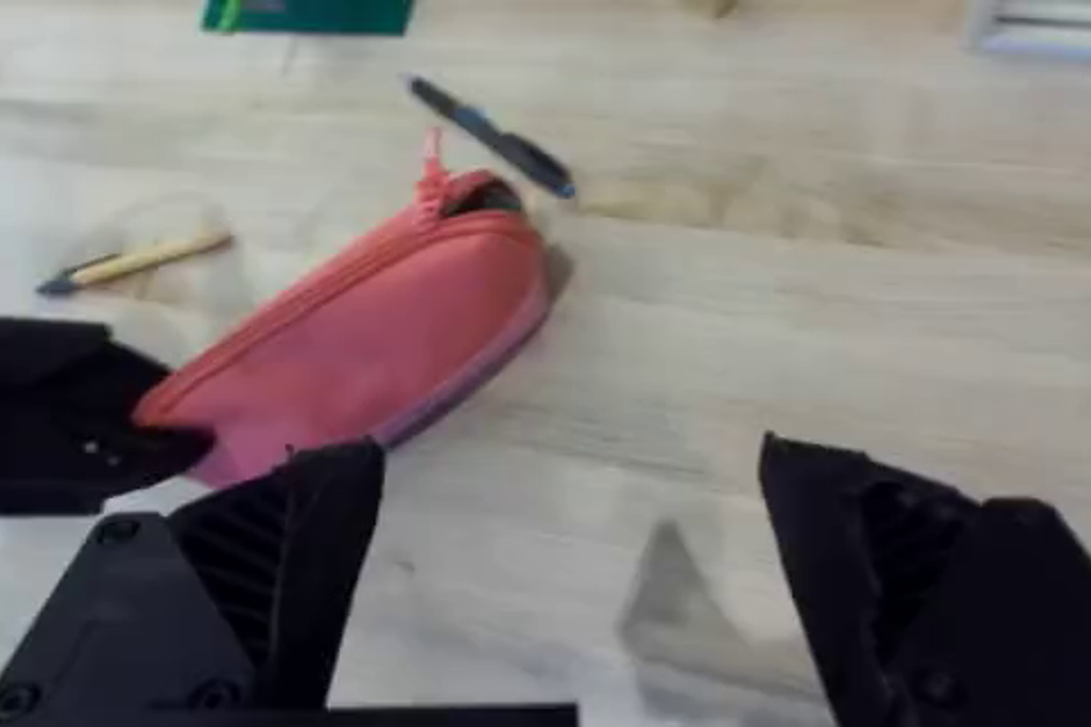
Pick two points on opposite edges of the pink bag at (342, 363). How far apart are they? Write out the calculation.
True span ≈ 21.3 cm
Endpoints: (209, 483), (519, 205)
Apparent span = √((519 − 209)² + (483 − 205)²) = 416 px
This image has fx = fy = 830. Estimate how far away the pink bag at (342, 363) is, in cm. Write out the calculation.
Depth = focal length × true span / apparent span = 830 × 21.3 / 416 = 42.5 cm
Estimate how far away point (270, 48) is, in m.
0.56
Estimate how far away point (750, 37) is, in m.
0.47
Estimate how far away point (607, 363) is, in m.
0.44
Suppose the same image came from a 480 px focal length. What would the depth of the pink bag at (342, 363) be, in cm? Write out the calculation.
Depth = focal length × true span / apparent span = 480 × 21.3 / 416 = 24.6 cm
